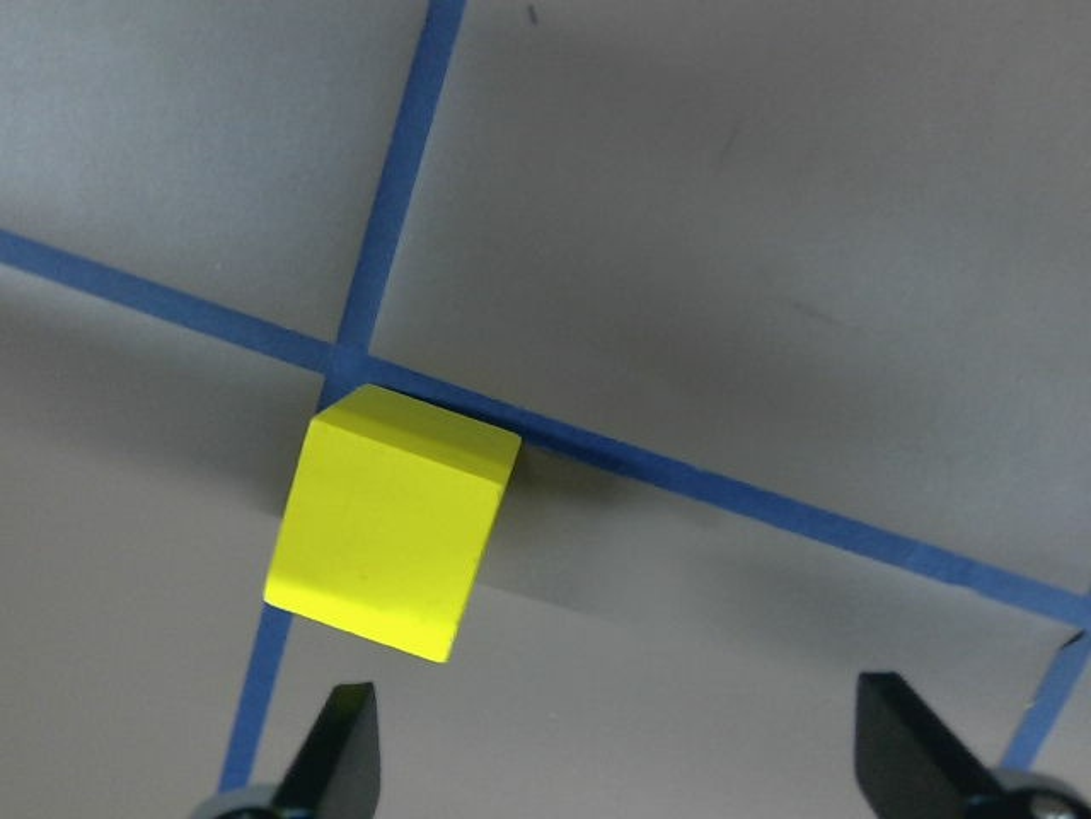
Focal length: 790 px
Input: In the real world, how wide is the block located at (399, 485)?
Output: About 4.9 centimeters.
